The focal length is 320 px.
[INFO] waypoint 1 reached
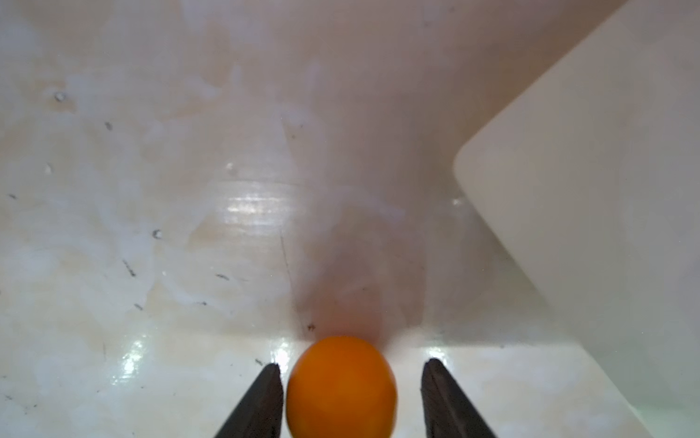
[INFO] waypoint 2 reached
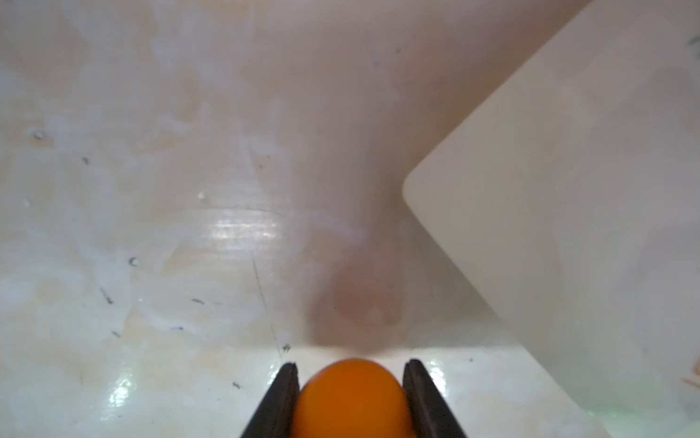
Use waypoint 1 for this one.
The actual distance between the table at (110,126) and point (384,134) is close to 0.070 m.
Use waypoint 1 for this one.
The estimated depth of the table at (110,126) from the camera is 0.080 m.
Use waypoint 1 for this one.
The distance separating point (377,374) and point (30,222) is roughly 0.111 m.
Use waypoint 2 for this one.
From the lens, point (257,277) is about 0.099 m away.
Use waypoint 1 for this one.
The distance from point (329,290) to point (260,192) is 0.036 m.
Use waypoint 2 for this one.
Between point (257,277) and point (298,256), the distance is 0.015 m.
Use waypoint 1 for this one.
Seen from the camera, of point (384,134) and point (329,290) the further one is point (329,290).
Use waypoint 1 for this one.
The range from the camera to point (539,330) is 0.102 m.
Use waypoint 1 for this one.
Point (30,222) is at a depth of 0.095 m.
